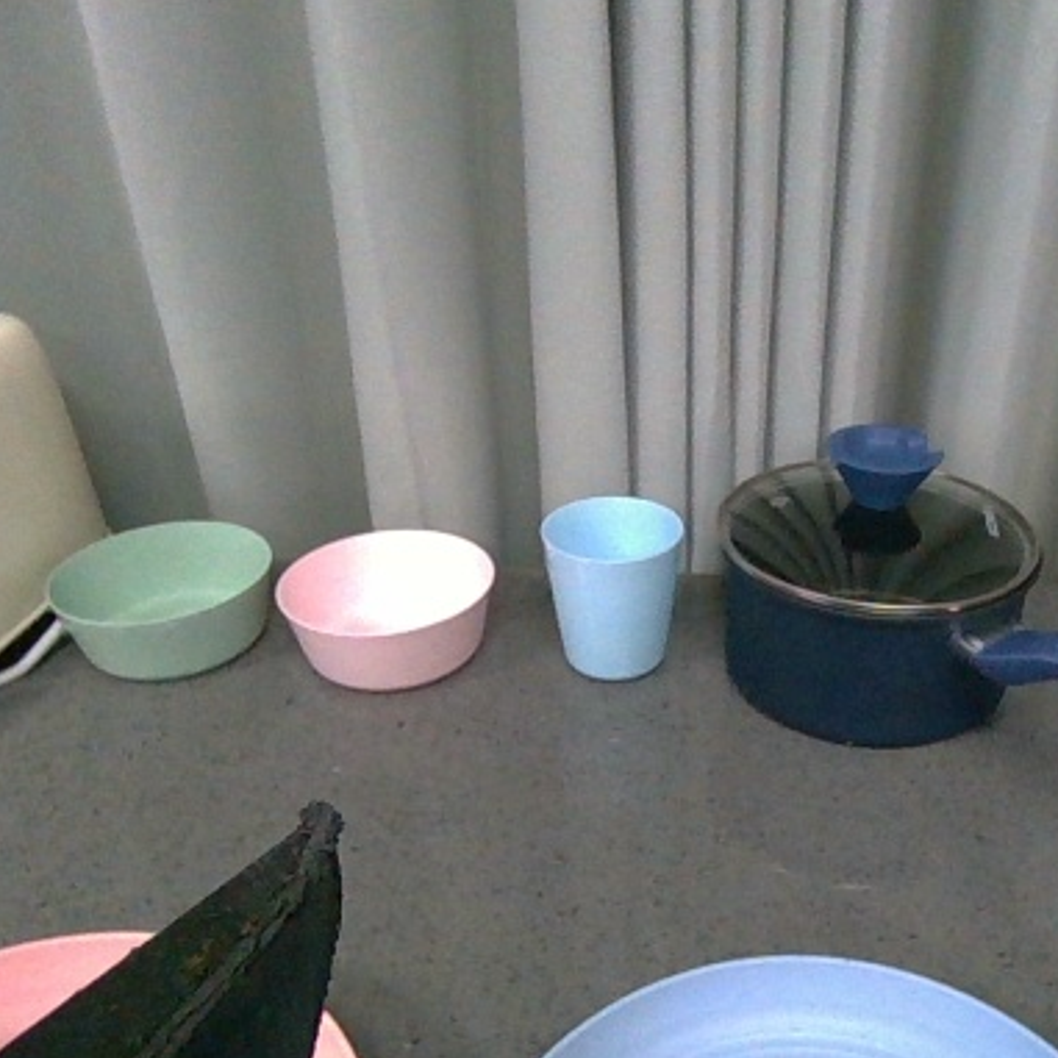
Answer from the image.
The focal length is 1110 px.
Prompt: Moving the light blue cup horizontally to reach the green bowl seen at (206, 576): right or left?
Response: left

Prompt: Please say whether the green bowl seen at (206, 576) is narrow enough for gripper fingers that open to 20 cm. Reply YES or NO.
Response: YES

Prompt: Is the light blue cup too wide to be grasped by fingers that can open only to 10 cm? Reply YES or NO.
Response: NO

